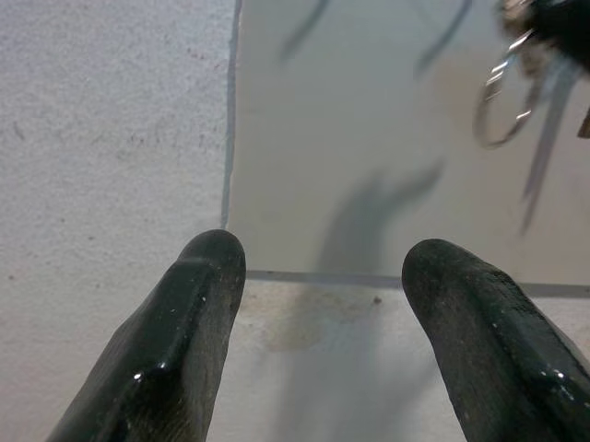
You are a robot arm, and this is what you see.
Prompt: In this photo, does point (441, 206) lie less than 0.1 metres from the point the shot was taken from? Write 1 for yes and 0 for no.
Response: 0

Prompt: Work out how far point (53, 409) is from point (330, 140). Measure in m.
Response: 0.250 metres.

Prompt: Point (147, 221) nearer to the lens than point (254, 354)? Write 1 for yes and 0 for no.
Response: 1

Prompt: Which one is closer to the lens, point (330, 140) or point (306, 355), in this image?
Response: Point (330, 140).

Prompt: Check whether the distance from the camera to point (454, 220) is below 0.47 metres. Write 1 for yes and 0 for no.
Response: 1

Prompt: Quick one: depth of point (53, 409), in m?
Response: 0.245 metres.

